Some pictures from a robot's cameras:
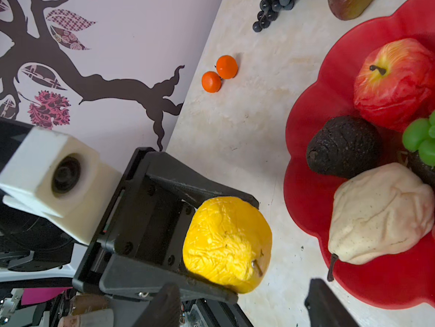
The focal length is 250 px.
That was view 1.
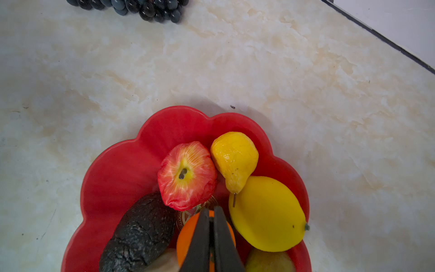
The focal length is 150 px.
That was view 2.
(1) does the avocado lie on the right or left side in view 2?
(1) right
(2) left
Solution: 2
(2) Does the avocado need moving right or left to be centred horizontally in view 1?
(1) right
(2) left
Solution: 2
